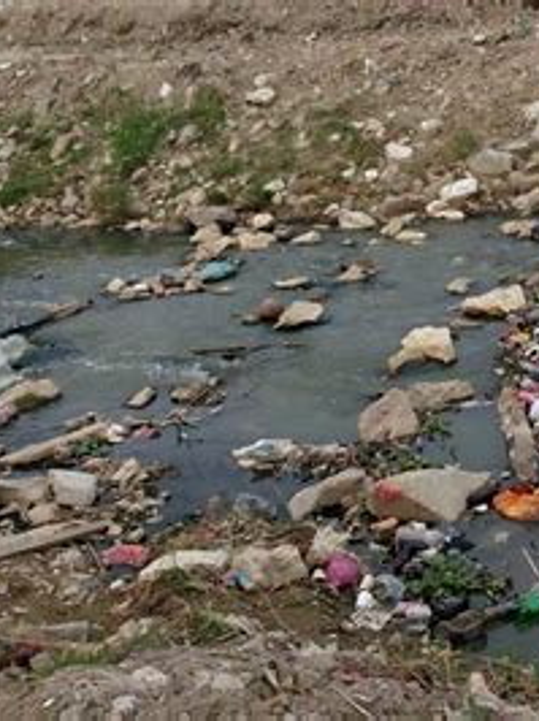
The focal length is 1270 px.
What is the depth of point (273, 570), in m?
5.37
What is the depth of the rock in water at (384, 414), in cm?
683.2
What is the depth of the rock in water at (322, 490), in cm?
602.3
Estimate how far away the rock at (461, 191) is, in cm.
1107.0
